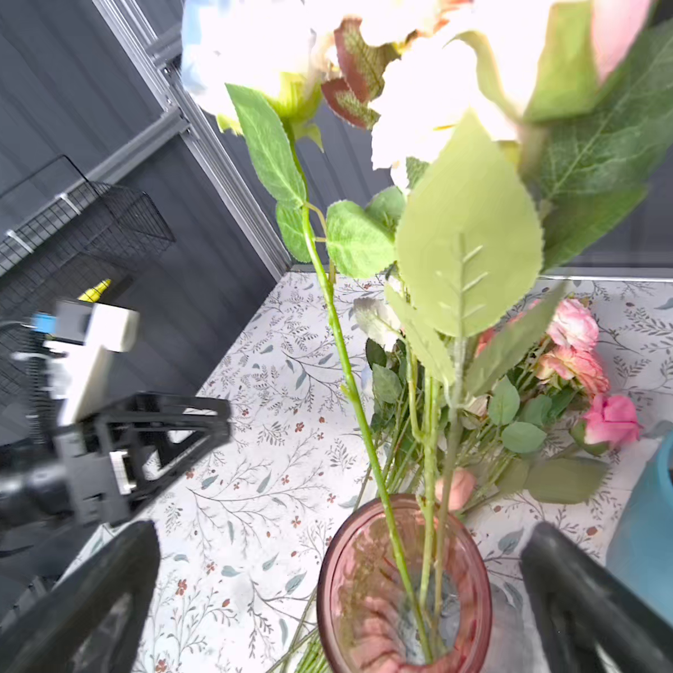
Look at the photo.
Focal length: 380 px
**Question:** I need to know whether the stem at <400, 559> is less than 20 cm from the hand's fingertips. Answer yes or no.
**Answer:** Yes

**Question:** Operator question: how far should I jog the arm left/right and up/down to center on the vase at <367, 625> (centimeters)?
**Answer:** 1 cm to the right / 16 cm down

**Question:** How far past the fingertips, in the pointing direction, is the vase at <367, 625> (centimeters)?
**Answer:** Approx. 6 cm

